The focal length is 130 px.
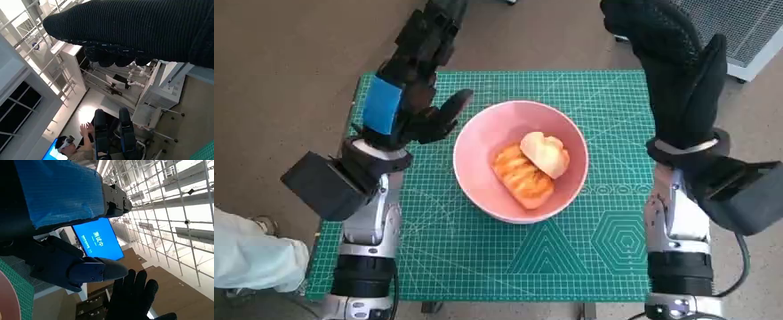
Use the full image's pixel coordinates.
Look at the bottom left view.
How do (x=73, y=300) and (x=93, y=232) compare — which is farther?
(x=73, y=300)

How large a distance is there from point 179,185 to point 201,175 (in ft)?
1.580

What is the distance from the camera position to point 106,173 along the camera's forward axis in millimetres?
5075

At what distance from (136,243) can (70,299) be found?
359.6 cm

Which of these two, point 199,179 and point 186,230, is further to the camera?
point 186,230

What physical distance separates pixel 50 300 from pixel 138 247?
13.609 feet

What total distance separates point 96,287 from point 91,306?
23.00 inches

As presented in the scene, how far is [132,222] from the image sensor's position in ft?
17.746

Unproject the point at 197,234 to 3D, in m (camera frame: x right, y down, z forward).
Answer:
(1.969, -0.130, 2.804)

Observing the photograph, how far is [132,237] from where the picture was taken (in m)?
5.647

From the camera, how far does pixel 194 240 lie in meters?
2.906

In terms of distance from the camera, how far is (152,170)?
3.313 meters

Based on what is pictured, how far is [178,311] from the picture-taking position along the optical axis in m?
2.108

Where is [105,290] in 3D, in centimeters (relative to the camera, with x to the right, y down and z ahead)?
(-2.8, 127.2, 334.2)

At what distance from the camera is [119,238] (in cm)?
569.9

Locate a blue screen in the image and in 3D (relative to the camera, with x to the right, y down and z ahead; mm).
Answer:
(98, 240), at (-73, -3, 1240)

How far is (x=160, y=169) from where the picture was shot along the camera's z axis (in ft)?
9.952

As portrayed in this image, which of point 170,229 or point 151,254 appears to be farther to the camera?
point 151,254
